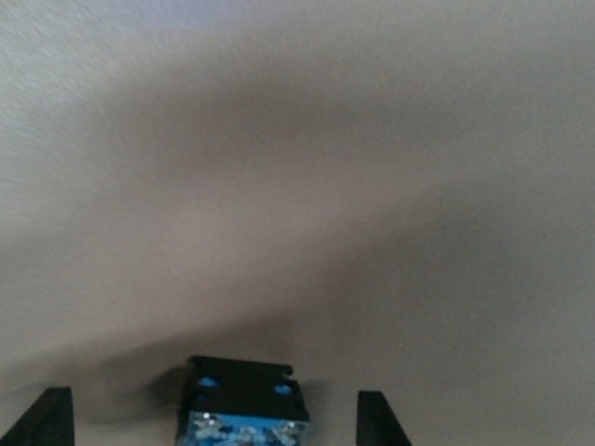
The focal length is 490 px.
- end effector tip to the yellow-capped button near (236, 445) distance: 0.033 metres.
